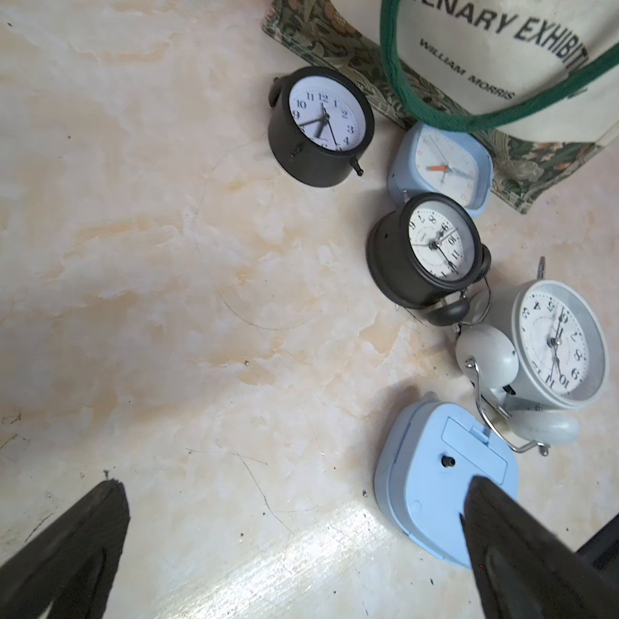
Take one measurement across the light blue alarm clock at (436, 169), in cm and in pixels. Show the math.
Physical size ≈ 10.1 cm
Edges: (393, 161), (492, 180)
Size in pixels = √((492 - 393)² + (180 - 161)²) = 101 px
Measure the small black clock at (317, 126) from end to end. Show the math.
Physical size ≈ 9.1 cm
Edges: (269, 126), (374, 127)
Size in pixels = √((374 - 269)² + (127 - 126)²) = 105 px
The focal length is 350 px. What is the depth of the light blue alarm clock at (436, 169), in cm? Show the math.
Depth = focal length · physical size / size in pixels = 350 · 10.1 / 101 = 35.0 cm
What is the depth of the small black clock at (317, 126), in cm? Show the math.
Depth = focal length · physical size / size in pixels = 350 · 9.1 / 105 = 30.3 cm
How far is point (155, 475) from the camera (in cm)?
22.0
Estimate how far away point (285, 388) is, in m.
0.261
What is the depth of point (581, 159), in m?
0.346
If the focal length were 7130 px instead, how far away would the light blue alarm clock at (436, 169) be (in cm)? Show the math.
Depth = focal length · physical size / size in pixels = 7130 · 10.1 / 101 = 713.0 cm
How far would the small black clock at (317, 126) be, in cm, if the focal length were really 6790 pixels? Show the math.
Depth = focal length · physical size / size in pixels = 6790 · 9.1 / 105 = 588.5 cm
